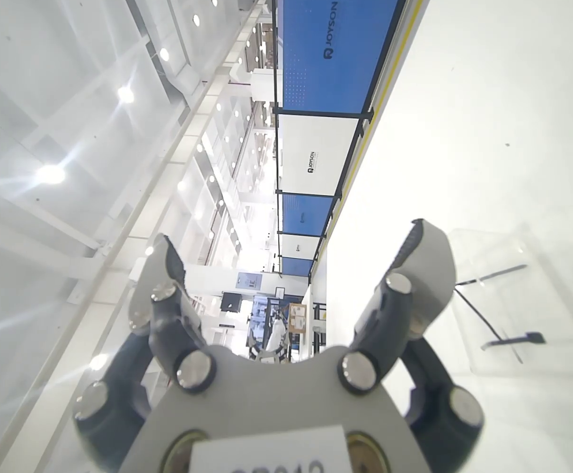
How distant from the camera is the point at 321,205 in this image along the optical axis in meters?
3.85

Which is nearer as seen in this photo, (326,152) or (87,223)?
(326,152)

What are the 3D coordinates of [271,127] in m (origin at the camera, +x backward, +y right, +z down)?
(-8.393, -0.519, -4.496)

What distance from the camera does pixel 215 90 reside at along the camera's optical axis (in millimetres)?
8309

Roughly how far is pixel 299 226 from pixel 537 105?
14.378 ft

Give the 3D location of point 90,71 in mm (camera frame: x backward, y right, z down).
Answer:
(-5138, -5034, -4247)

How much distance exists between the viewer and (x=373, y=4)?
156.9cm

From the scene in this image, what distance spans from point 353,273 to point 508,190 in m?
0.41

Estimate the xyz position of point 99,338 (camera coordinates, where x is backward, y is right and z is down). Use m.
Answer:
(-5.220, -4.491, 2.428)

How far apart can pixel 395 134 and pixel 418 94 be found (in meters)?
0.07

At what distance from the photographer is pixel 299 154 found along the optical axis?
289.4 cm

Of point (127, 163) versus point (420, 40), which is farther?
point (127, 163)

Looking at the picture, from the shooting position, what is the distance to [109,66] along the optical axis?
5.49 metres

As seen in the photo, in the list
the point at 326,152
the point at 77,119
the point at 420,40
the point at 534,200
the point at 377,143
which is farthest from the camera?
the point at 77,119

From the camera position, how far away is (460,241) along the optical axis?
0.21 metres

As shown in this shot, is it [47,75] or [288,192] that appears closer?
[288,192]

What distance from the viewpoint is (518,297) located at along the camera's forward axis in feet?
0.51

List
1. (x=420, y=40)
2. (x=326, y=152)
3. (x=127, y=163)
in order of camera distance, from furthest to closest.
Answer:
(x=127, y=163)
(x=326, y=152)
(x=420, y=40)

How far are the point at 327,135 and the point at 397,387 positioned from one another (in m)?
2.79

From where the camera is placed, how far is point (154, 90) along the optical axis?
22.519 ft

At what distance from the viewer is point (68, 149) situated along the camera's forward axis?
5.08 metres

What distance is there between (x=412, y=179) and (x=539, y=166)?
0.538 feet

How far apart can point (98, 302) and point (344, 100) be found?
7.13 meters
